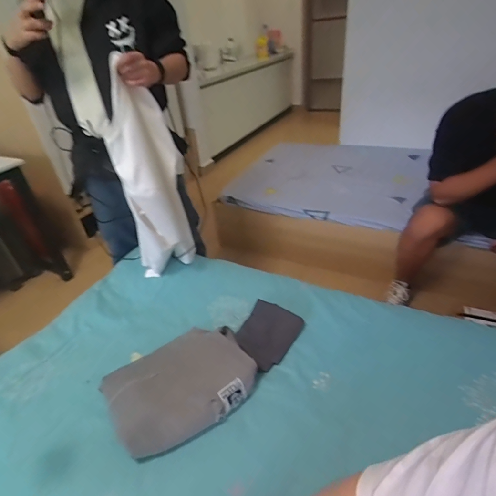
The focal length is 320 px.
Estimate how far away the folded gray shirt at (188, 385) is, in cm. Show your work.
Opposite edges: (116, 431), (252, 358)
True span: about 40.2 cm
Span in pixels = sqrt((252 - 116)^2 + (431 - 358)^2) = 154 px
Depth = focal length * true span / span in pixels = 320 * 40.2 / 154 = 83.5 cm
